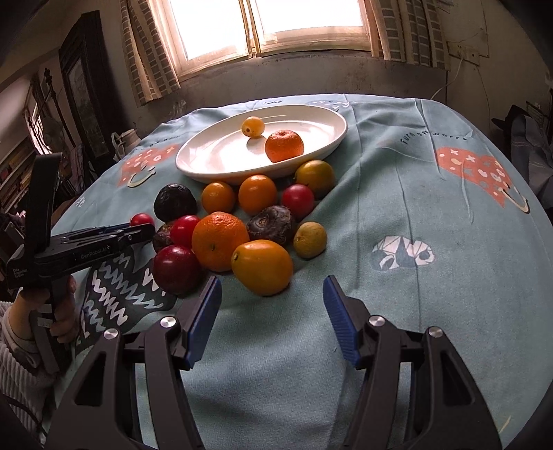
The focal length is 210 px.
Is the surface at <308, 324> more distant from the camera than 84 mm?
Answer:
yep
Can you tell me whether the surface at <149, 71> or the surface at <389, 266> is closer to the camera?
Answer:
the surface at <389, 266>
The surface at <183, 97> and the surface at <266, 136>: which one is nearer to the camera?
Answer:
the surface at <266, 136>
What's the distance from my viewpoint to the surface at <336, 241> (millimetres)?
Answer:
163 mm
